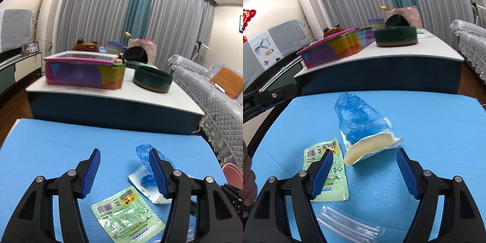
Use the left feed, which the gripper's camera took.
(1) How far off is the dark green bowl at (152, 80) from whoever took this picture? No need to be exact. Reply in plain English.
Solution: The distance between the lens and the dark green bowl at (152, 80) is 34 centimetres.
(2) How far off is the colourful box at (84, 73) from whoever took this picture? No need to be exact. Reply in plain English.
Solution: The distance between the lens and the colourful box at (84, 73) is 27 centimetres.
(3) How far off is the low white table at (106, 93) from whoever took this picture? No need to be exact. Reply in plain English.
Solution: The distance between the lens and the low white table at (106, 93) is 29 centimetres.
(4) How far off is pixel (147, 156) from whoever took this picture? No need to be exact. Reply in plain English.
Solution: The distance between the lens and pixel (147, 156) is 20 centimetres.
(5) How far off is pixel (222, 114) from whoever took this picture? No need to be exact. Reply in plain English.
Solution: The distance between the lens and pixel (222, 114) is 64 centimetres.
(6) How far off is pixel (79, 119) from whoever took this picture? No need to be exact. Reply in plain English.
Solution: The distance between the lens and pixel (79, 119) is 32 centimetres.
